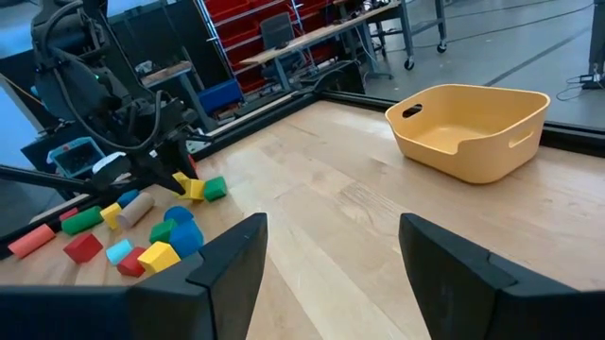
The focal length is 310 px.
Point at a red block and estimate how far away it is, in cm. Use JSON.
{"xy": [85, 246], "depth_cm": 44.3}
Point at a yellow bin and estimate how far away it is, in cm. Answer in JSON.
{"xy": [501, 117], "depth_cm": 34.1}
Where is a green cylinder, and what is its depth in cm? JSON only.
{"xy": [82, 221], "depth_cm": 53.4}
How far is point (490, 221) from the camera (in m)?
0.263
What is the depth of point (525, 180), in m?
0.291
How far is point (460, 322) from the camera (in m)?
0.071
